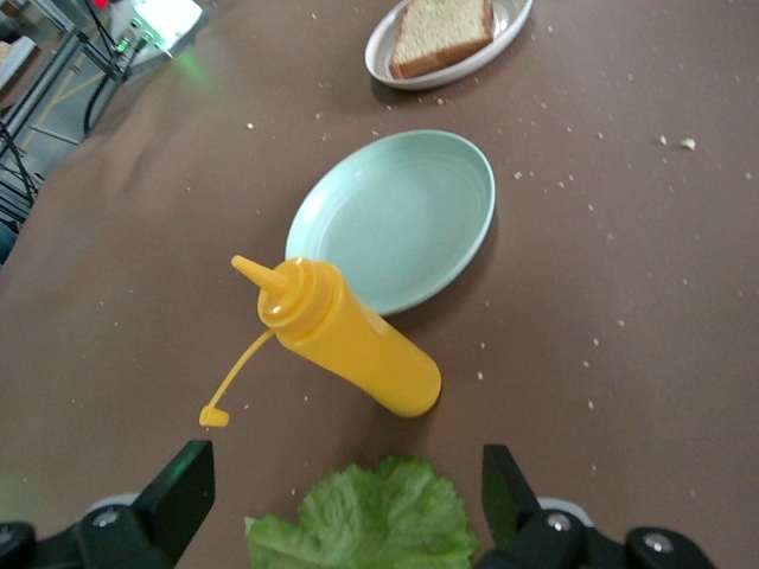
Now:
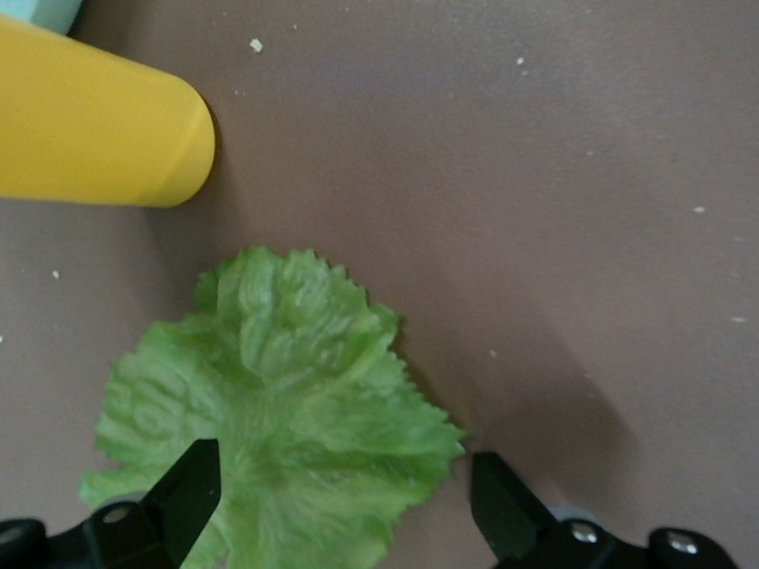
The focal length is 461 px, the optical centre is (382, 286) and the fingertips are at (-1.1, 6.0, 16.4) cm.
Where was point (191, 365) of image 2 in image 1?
[357, 497]
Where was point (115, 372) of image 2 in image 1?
[328, 478]
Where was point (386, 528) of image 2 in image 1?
out of view
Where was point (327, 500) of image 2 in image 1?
out of view
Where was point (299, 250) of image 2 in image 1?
[446, 478]
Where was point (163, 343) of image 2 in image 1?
[351, 476]
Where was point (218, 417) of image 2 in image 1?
[355, 534]
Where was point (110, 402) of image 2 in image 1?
[317, 490]
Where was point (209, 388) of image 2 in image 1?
[360, 515]
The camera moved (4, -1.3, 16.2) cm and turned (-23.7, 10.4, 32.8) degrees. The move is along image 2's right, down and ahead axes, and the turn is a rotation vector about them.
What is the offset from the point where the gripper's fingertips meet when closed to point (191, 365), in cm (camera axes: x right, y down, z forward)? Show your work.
Same point in image 1: (357, 497)
Lens distortion: small
With the camera's turn undone = (357, 497) rotated by (23.7, -10.4, -32.8) degrees = (339, 307)
Disparity in x = 339 - 191 = 148 px
Pixels from centre = 339 - 382 = -43 px
Depth = (focal length · move right - pixels from centre · move ahead) / disparity = (461 · 4 - (-43) · 16.2) / 148 = (1844 - (-696.6)) / 148 = 2540.6 / 148 = 17.2 cm
Right of the camera = (x - centre x) · depth / focal length = (191 - 382) · 17.2 / 461 = -7.1 cm
Down from the camera = (y - centre y) · depth / focal length = (365 - 286) · 17.2 / 461 = 2.9 cm
Offset = (right, down, depth) - fingertips = (-7.1, 2.9, 17.2) - (-1.1, 6.0, 16.4) = (-6.0, -3.1, 0.8) cm
If I closed now, would that point be between the fingertips? no
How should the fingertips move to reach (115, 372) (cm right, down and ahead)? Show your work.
Same point in image 1: (328, 478)
Lens distortion: small
With the camera's turn undone = (328, 478) rotated by (23.7, -10.4, -32.8) degrees = (308, 309)
Disparity in x = 308 - 115 = 193 px
Pixels from centre = 308 - 382 = -74 px
Depth = (focal length · move right - pixels from centre · move ahead) / disparity = (461 · 4 - (-74) · 16.2) / 193 = (1844 - (-1198.8)) / 193 = 3042.8 / 193 = 15.8 cm
Right of the camera ≈ -9.3 cm
Down from the camera ≈ 3.0 cm
Offset = (right, down, depth) - fingertips = (-9.3, 3.0, 15.8) - (-1.1, 6.0, 16.4) = (-8.2, -3.0, -0.6) cm
If I closed now, would that point be between the fingertips? no
